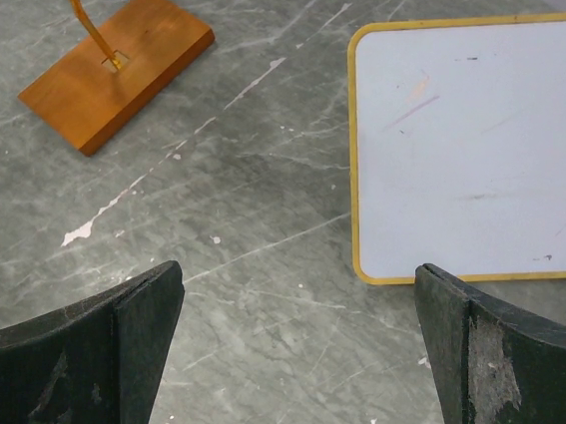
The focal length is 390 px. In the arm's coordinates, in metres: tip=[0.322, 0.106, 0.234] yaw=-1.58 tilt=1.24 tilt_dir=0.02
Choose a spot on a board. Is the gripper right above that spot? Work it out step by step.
Board: pixel (488, 119)
Spot straight below the gripper: (327, 327)
Error right in the image: about 0.133 m
Error up in the image: about 0.149 m
Image right, in the arm's axes = (cos(yaw), sin(yaw)) = (cos(-1.58), sin(-1.58)) = (-0.009, -1.000)
Image up, in the arm's axes = (-sin(yaw), cos(yaw)) = (1.000, -0.009)
Move = error right * image right + error up * image up = 0.133 * (-0.009, -1.000) + 0.149 * (1.000, -0.009) = (0.148, -0.134) m
New position = tip + move = (0.322, 0.106) + (0.148, -0.134) = (0.470, -0.028) m
Length of the move = sqrt(0.148^2 + (-0.134)^2) = 0.200 m
Lined up (within 0.02 m)? 0.200 >= 0.02, so no
